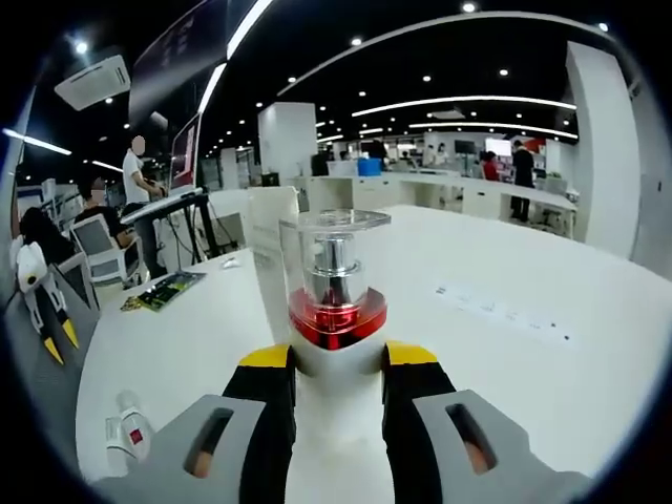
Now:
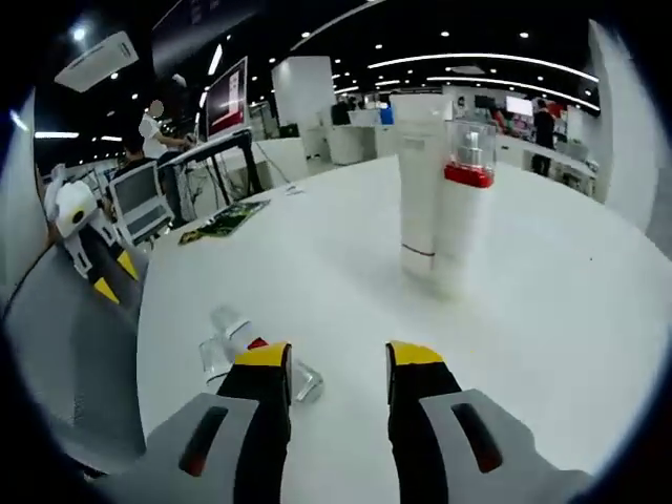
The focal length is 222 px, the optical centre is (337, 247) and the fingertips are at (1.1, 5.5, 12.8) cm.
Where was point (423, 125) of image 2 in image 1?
[272, 234]
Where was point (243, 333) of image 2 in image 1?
[129, 421]
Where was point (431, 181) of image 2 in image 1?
[283, 313]
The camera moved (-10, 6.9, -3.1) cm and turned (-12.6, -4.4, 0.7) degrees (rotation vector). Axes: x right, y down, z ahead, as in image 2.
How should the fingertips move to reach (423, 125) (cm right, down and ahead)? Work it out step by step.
In image 1: (272, 234)
Lens distortion: too large to triangulate
Depth by eye ≈ 15.2 cm
Right of the camera ≈ 7.0 cm
Down from the camera ≈ -10.0 cm
Offset = (right, down, depth) - fingertips = (7.0, -10.0, 15.2) - (1.1, 5.5, 12.8) = (5.9, -15.5, 2.4) cm
If I closed now, would that point be between the fingertips? no
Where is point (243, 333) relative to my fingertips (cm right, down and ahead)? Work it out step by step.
In image 1: (129, 421)
Lens distortion: too large to triangulate
Depth by eye ≈ 15.6 cm
Right of the camera ≈ -7.6 cm
Down from the camera ≈ 6.8 cm
Offset = (right, down, depth) - fingertips = (-7.6, 6.8, 15.6) - (1.1, 5.5, 12.8) = (-8.7, 1.3, 2.8) cm
If I closed now, would that point be between the fingertips? no
